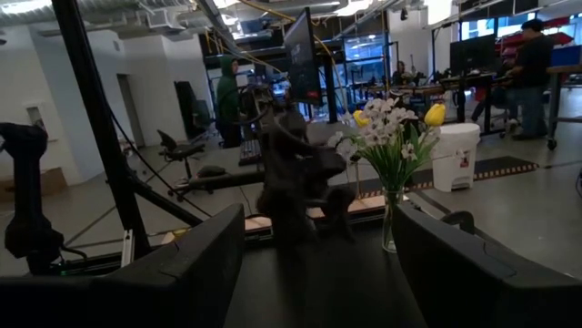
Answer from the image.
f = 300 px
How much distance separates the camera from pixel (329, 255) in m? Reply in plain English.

Depth: 0.68m.

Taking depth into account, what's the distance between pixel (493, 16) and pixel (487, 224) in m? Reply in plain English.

Roughly 4.44m in a straight line.

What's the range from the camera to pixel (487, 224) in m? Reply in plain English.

Close to 2.20m.

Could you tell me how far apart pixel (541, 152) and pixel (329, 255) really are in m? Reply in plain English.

4.05m or so.

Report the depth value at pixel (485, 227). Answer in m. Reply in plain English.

About 2.18m from the camera.

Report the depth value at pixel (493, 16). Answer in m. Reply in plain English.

Depth: 4.91m.

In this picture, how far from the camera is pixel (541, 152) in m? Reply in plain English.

Roughly 3.49m.

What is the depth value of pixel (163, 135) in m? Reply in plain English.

Roughly 3.51m.

